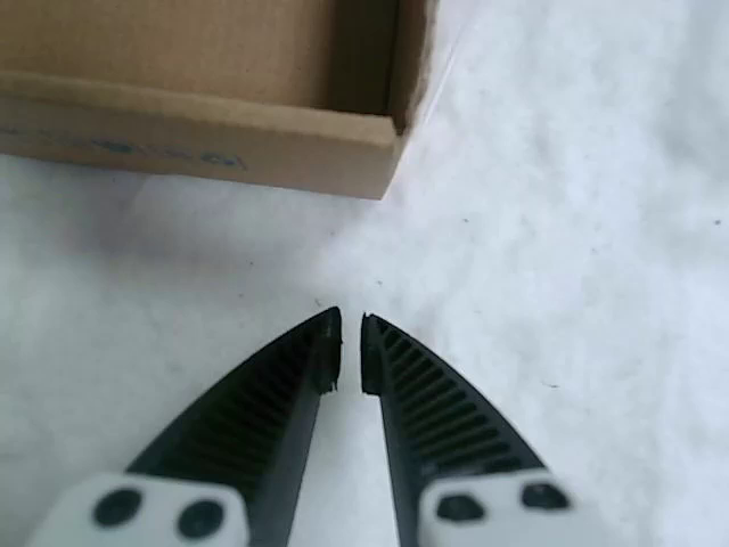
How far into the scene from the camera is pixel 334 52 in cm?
16.5

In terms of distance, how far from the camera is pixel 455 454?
92 mm

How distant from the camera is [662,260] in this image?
16.6 centimetres

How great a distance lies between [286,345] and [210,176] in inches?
2.56

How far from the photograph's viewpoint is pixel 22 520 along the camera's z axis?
154 millimetres

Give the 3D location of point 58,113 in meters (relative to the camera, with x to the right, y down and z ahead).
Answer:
(-0.067, -0.034, 0.109)

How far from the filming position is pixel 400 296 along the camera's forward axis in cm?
16.3

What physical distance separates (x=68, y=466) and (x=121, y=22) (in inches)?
5.48

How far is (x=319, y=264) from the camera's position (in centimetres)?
16.4

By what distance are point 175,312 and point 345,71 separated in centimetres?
9.4

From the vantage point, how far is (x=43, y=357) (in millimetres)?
159

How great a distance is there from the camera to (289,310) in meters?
0.163

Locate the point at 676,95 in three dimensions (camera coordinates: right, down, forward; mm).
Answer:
(97, -58, 167)

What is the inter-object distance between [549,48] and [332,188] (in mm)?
87

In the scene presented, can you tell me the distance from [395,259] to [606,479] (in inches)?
3.71

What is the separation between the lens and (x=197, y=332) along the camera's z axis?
0.529ft

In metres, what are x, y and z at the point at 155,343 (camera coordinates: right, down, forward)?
(-0.069, 0.022, 0.160)

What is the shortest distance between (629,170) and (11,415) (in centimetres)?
20.9
